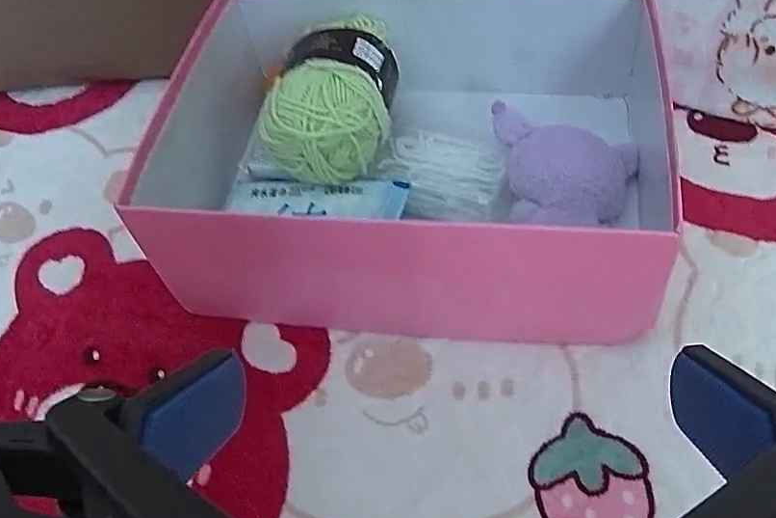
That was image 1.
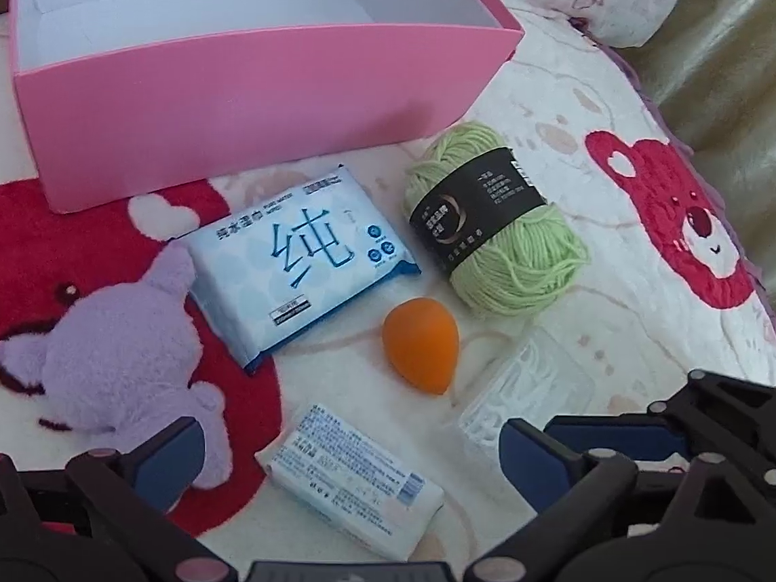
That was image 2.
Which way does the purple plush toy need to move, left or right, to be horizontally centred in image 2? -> right
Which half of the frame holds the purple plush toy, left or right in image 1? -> right
